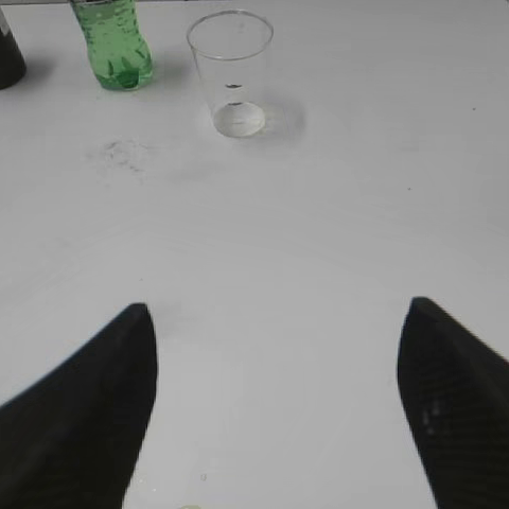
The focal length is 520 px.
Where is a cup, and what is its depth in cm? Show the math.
Pixel: (230, 41)
Edge pixels: (202, 84), (267, 63)
Apparent span = √((267 - 202)² + (84 - 63)²) = 68 px
Actual span ≈ 5.8 cm
Depth = focal length · actual span / apparent span = 520 · 5.8 / 68 = 44.4 cm
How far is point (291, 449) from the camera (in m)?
0.316
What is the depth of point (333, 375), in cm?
34.3
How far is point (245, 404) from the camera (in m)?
0.333
